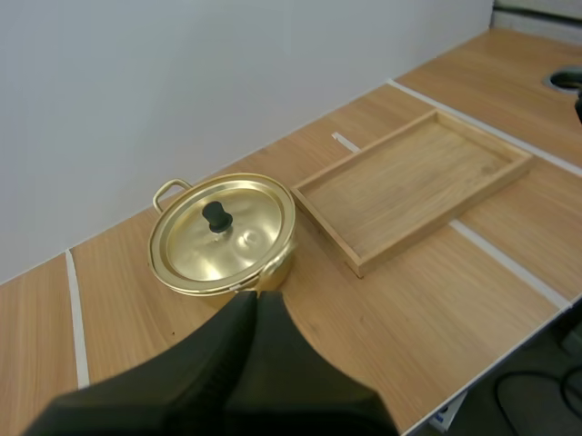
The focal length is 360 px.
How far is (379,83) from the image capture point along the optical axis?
25.61 inches

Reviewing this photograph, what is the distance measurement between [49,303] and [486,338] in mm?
526

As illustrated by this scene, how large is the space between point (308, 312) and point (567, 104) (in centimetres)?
48.0

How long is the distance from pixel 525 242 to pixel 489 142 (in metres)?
0.16

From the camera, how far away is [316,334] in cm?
36.2

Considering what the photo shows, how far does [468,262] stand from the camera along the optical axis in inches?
14.83

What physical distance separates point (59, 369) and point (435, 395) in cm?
40.3

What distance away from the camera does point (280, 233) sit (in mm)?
367

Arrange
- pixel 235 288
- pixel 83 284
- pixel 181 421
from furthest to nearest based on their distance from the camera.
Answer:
pixel 83 284 → pixel 235 288 → pixel 181 421

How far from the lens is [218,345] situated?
0.08 m

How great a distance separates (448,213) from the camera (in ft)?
1.34

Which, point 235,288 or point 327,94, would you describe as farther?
point 327,94

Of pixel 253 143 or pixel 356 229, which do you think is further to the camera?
pixel 253 143

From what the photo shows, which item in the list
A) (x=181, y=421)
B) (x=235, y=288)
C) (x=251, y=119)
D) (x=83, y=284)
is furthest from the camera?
(x=251, y=119)

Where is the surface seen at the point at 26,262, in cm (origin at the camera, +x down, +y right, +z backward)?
(6.6, -39.6, -51.2)

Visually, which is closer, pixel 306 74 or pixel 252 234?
pixel 252 234

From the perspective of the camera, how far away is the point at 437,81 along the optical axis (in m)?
0.62

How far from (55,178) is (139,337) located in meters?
0.24

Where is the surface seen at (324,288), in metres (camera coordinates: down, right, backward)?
(0.080, 0.030, -0.396)

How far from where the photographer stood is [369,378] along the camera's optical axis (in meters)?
0.32

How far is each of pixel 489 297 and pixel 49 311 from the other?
0.53 metres

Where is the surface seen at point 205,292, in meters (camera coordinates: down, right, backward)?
(0.072, -0.088, -0.337)

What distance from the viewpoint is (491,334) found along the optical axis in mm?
324
